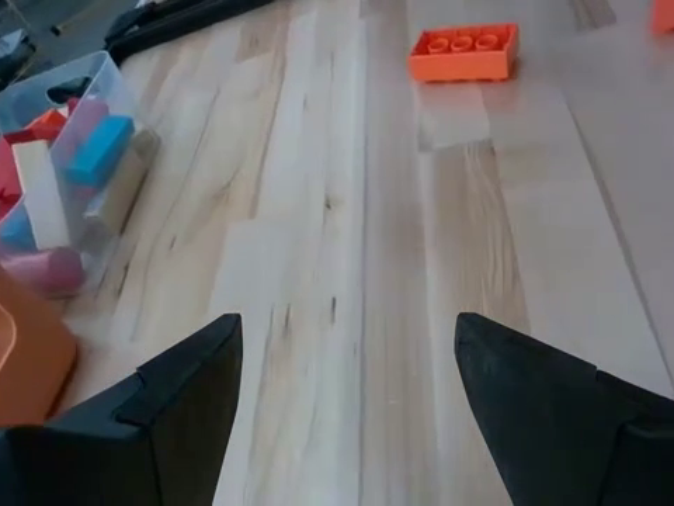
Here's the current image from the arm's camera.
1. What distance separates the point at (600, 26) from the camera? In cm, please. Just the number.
30.6
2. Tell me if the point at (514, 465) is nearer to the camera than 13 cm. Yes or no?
Yes.
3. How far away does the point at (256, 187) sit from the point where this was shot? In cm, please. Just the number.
32.5
